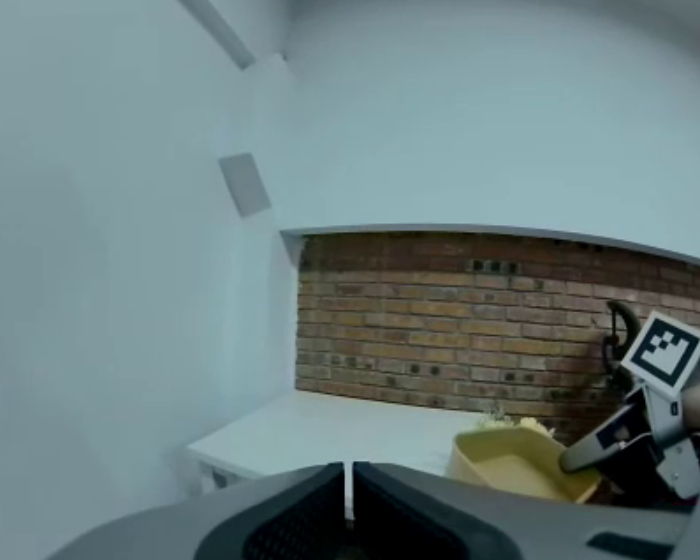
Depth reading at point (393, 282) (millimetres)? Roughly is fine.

About 1064 millimetres

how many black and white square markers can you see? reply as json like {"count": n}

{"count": 1}

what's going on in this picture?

a gripper's wrist camera looks over a white surface by a brick wall, with a yellow container and another robotic device with a square marker on the right.

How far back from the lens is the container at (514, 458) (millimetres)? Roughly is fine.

About 245 millimetres

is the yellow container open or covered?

it's open at the top.

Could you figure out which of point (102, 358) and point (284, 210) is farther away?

Point (284, 210)

